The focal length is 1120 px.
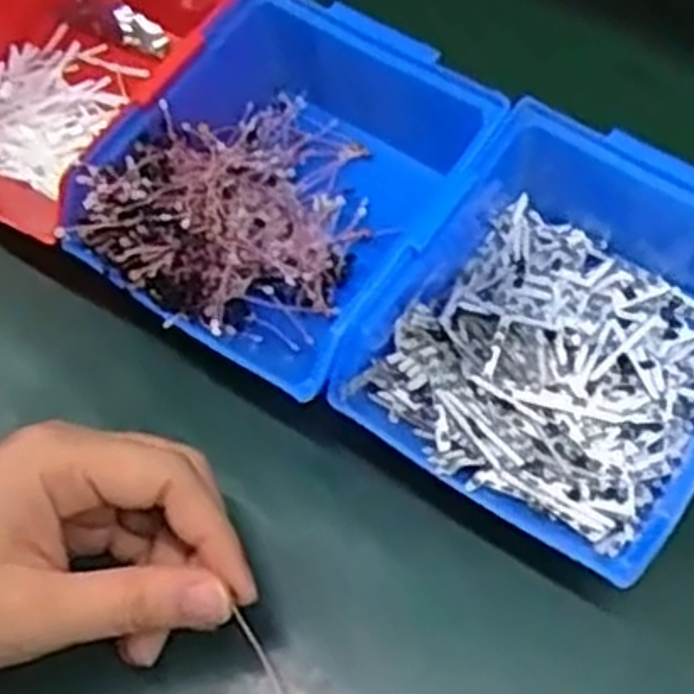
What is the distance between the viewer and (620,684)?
40.0 centimetres

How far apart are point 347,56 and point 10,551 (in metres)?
0.24

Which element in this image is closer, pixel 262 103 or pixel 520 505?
pixel 520 505

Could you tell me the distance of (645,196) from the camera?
17.54 inches

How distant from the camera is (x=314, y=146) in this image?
0.49m

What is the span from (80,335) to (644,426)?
0.23 m

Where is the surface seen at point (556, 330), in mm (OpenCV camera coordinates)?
(77, -6, 418)

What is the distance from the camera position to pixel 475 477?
39.0 centimetres

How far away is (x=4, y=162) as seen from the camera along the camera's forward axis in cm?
49.5

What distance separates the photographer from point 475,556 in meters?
0.42

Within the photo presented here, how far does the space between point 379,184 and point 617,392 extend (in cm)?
13.5

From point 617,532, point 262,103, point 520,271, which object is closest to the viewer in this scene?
point 617,532

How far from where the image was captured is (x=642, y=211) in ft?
1.47

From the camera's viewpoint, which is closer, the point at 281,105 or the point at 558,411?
the point at 558,411

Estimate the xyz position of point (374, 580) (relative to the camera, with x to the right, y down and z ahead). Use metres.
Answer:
(0.010, 0.088, 0.427)

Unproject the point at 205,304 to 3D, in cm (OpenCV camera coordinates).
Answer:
(-5.3, -1.6, 42.0)

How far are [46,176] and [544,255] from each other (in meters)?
0.22

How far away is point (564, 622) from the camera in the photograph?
16.05 inches

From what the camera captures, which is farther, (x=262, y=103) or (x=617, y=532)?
(x=262, y=103)

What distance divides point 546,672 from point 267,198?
20.9 centimetres

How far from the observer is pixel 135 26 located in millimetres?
538

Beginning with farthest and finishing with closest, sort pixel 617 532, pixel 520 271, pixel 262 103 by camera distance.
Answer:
pixel 262 103 → pixel 520 271 → pixel 617 532

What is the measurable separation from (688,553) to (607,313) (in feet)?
0.31
